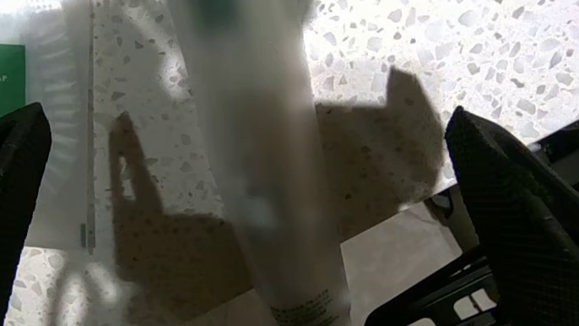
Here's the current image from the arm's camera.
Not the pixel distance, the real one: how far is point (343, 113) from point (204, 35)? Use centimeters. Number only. 5.1
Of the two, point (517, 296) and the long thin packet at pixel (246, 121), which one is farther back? long thin packet at pixel (246, 121)
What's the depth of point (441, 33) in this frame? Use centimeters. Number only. 17.5
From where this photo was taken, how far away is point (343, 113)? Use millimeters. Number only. 182
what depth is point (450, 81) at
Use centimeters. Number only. 18.1
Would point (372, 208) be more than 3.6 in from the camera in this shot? yes
